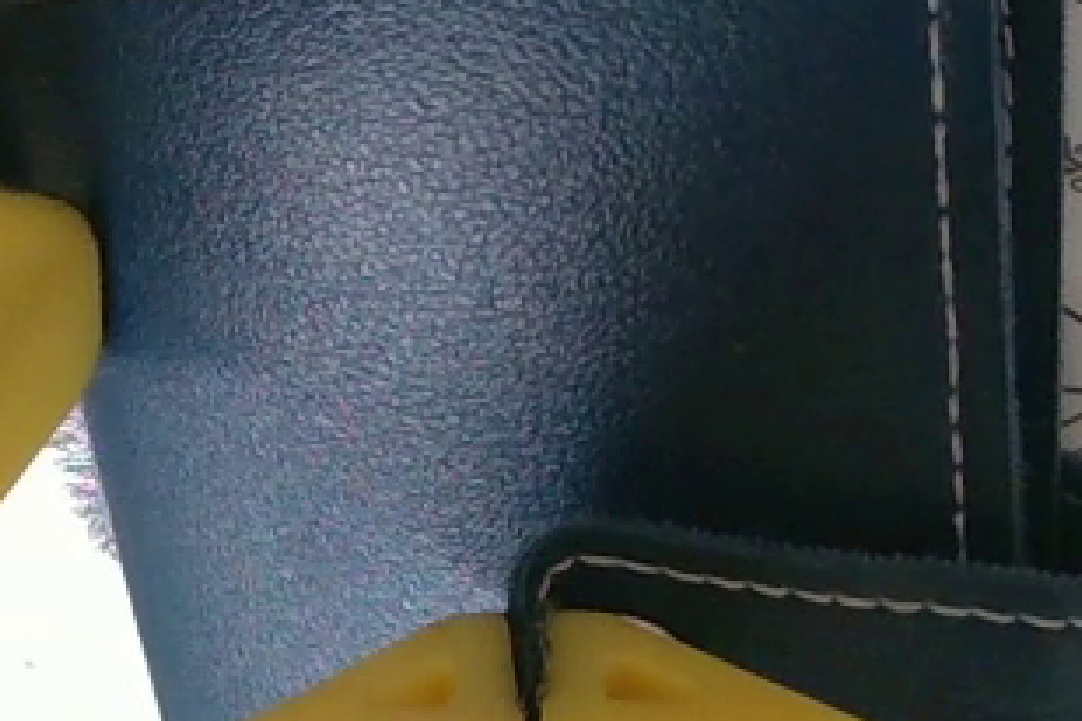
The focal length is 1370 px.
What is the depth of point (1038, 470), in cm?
9.0
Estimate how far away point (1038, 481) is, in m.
0.09
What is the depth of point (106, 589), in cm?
14.0
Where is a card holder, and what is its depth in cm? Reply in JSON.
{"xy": [607, 215], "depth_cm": 8.7}
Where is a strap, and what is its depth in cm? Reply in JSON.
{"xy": [1003, 670], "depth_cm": 8.5}
